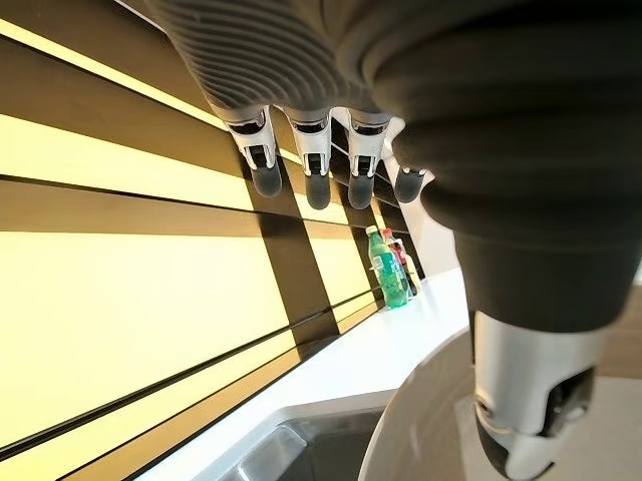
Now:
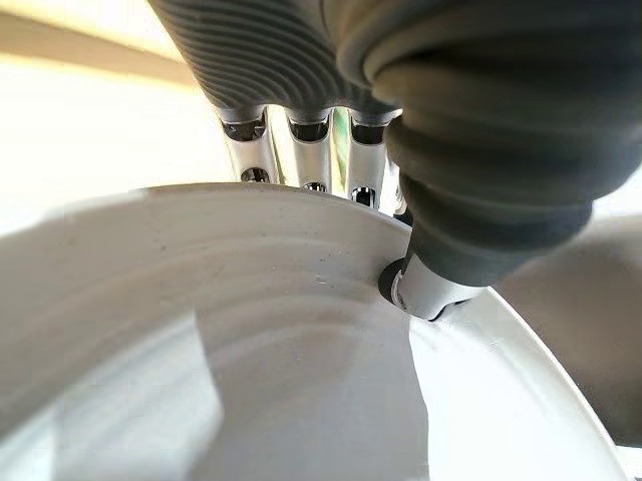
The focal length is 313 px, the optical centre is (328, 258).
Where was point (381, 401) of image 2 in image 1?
out of view
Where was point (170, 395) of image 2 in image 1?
out of view
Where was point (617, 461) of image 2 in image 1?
out of view
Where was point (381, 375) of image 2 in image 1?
out of view
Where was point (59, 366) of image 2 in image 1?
out of view
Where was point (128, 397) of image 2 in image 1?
out of view
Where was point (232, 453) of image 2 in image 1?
out of view
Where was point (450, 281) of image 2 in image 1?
on the gripper
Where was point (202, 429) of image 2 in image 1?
out of view
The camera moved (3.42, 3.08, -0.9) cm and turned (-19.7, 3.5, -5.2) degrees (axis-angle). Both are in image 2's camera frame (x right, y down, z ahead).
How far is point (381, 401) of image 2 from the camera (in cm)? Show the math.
Same point in image 1: out of view, so can't triangulate
Depth ≈ 12.1 cm
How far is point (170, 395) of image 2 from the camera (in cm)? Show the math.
Same point in image 1: out of view, so can't triangulate
Depth ≈ 9.2 cm
